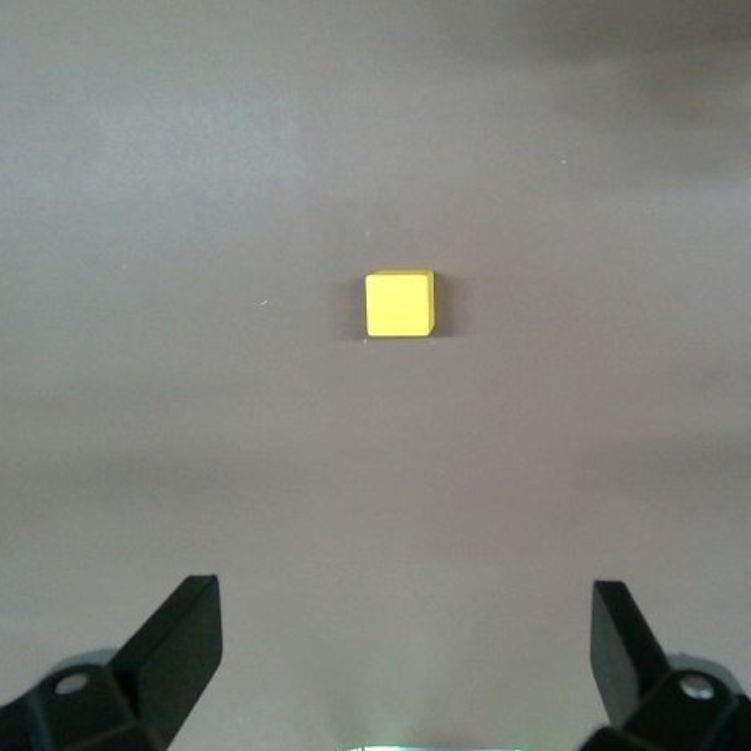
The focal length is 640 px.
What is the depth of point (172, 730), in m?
0.123
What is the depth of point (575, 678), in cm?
62.6
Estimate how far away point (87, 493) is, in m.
0.616
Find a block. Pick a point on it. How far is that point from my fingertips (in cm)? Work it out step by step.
Where the fingertips would meet: pixel (412, 596), depth ~ 16.4 cm
Block: pixel (400, 305), depth ~ 50.5 cm
Forward = object depth - fingertip depth = 50.5 - 16.4 = 34.1 cm
Right of the fingertips ~ -3.2 cm
Down from the fingertips ~ -10.8 cm
Straight-line distance = sqrt(forward**2 + right**2 + down**2) = sqrt(34.1**2 + (-3.2)**2 + (-10.8)**2) = 35.9 cm
